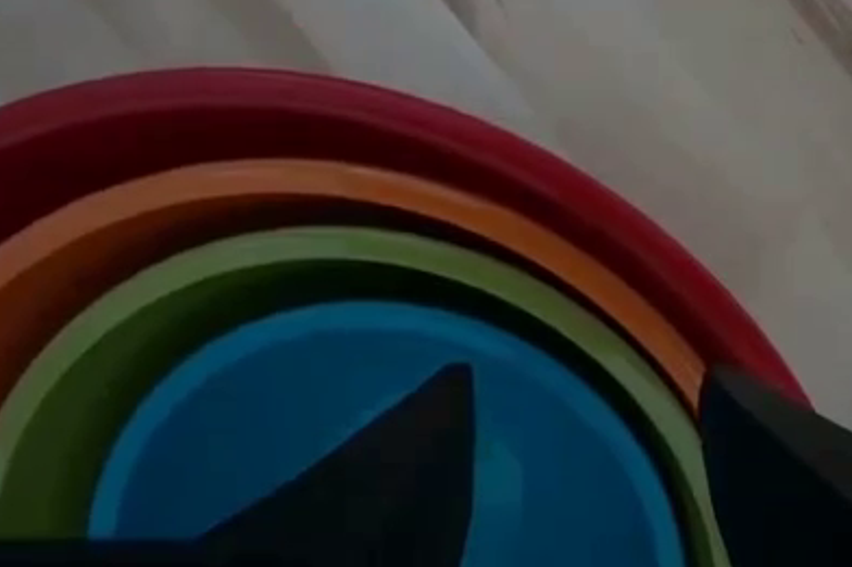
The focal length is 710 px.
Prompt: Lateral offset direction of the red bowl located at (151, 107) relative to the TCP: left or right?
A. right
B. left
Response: B

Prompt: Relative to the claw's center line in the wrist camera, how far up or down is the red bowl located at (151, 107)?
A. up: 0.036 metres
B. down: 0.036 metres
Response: A

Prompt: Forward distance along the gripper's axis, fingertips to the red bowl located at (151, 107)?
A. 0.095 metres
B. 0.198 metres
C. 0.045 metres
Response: C

